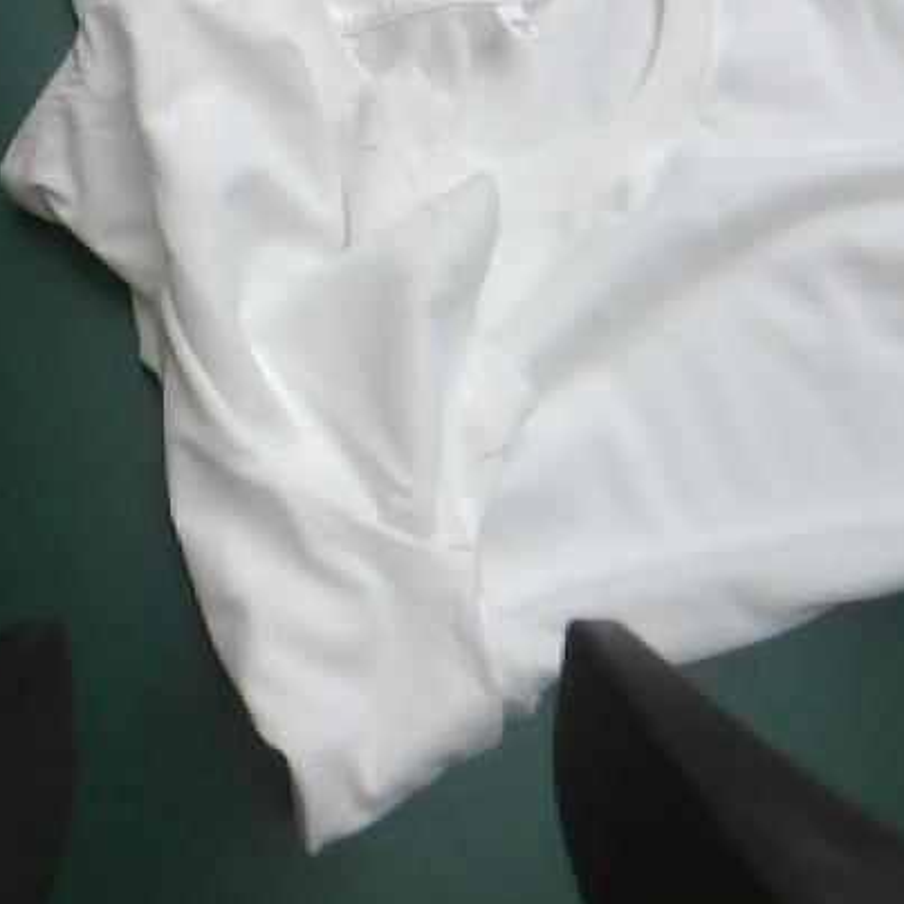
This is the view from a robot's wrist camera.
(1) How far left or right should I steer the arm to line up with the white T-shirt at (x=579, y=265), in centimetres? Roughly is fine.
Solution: 9 to the right
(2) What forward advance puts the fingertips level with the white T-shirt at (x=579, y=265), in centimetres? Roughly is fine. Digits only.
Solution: 28
